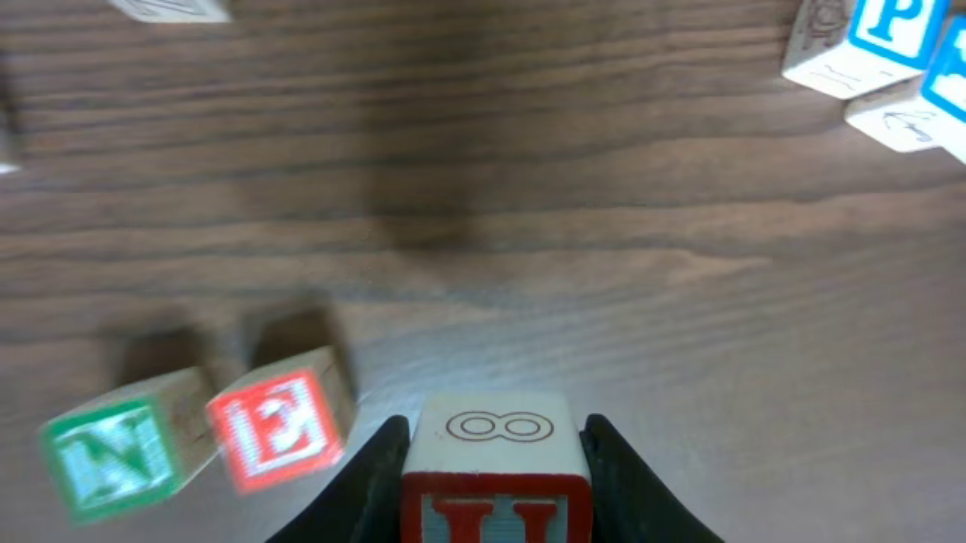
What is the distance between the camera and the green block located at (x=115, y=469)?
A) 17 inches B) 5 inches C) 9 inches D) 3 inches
B) 5 inches
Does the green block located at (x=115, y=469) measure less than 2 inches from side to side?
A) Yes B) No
A) Yes
